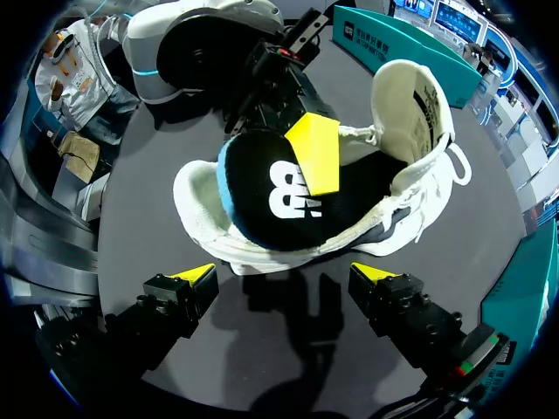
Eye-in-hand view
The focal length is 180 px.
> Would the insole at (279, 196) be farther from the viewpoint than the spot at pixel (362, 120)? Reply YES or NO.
NO
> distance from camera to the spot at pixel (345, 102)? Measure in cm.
The spot at pixel (345, 102) sits about 27.6 cm away.
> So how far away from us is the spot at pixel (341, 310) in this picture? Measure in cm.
It's about 16.0 cm away.
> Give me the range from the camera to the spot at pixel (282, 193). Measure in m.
Somewhere near 0.083 m.
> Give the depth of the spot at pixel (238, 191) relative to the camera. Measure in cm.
About 7.4 cm.
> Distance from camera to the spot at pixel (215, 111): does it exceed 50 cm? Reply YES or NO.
NO
